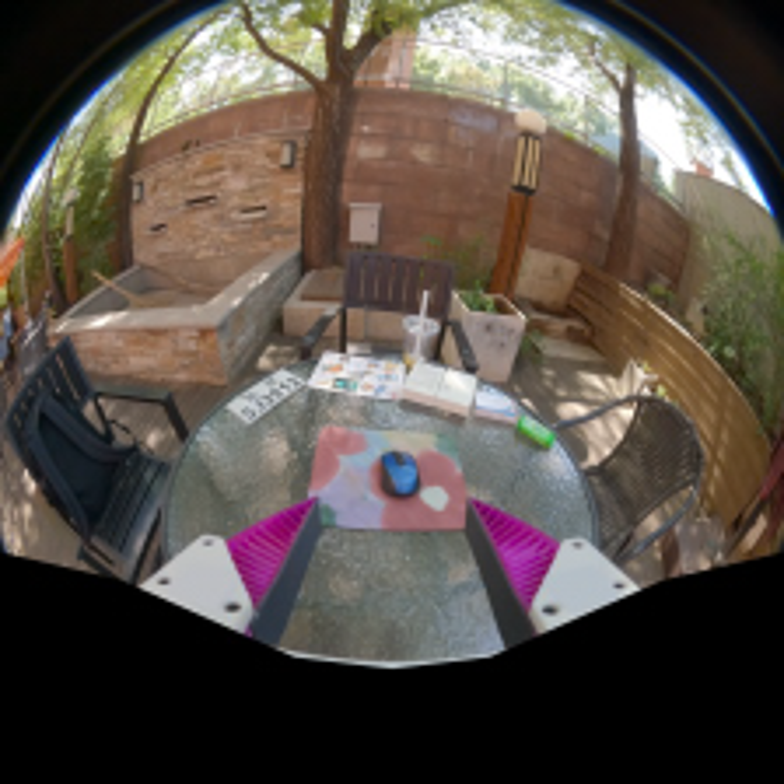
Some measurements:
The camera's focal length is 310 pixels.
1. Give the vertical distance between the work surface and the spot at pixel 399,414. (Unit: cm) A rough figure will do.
0
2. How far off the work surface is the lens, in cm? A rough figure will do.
42
